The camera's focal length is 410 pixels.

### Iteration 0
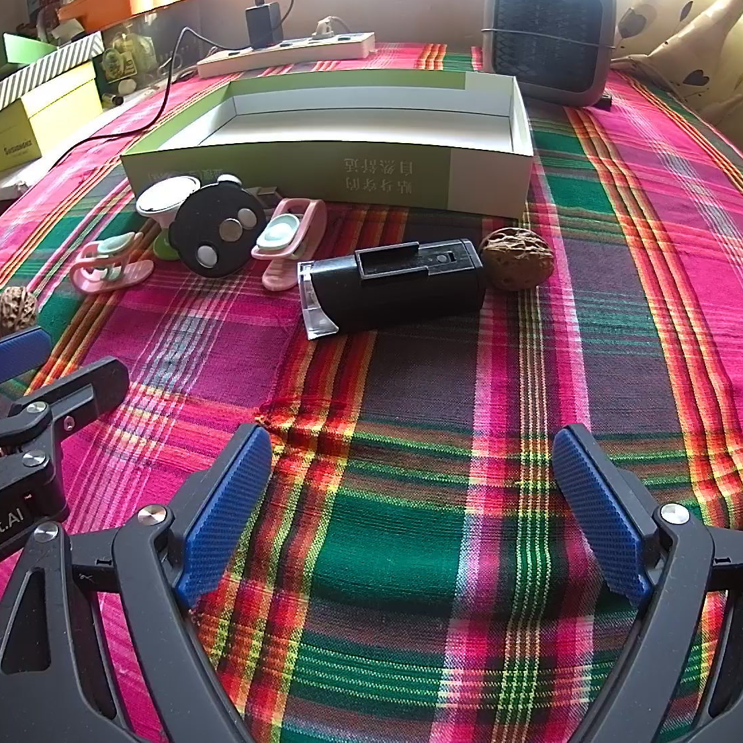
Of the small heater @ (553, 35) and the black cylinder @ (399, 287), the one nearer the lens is the black cylinder.

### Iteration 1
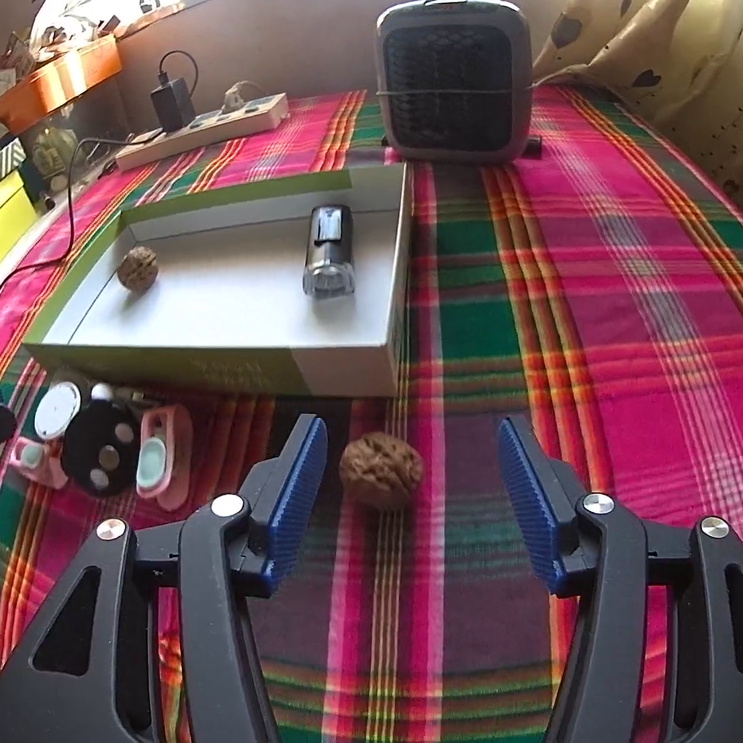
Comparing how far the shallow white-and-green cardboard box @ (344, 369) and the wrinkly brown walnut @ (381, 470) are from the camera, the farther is the shallow white-and-green cardboard box.
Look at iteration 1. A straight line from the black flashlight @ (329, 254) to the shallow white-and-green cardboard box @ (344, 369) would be seventy-five millimetres long.
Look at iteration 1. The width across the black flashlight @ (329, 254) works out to twenty-five millimetres.
